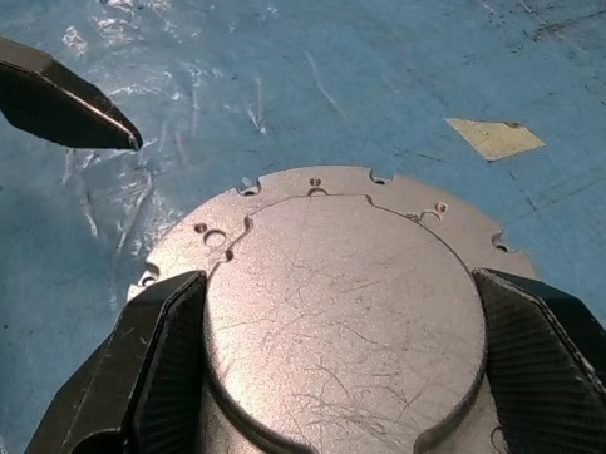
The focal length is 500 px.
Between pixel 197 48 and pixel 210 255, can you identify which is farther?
pixel 197 48

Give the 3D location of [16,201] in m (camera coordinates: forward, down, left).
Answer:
(0.185, -0.010, 0.110)

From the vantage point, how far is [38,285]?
0.526ft

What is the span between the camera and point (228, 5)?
27.0cm

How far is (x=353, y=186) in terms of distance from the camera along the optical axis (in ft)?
0.407

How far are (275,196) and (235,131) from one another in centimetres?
8.9

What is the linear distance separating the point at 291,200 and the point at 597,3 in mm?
231

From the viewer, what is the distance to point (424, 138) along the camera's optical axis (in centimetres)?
19.5

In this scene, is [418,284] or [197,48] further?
[197,48]

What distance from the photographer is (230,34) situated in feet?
0.821

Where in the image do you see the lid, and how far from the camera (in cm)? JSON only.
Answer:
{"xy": [346, 326], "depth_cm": 9.1}

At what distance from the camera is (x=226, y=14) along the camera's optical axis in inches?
10.39

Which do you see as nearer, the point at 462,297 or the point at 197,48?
the point at 462,297

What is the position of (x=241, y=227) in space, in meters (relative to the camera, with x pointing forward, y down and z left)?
(0.113, 0.000, 0.014)

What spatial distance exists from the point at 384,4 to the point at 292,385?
0.768ft

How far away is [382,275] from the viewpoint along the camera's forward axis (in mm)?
99

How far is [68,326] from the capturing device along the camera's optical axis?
0.150m
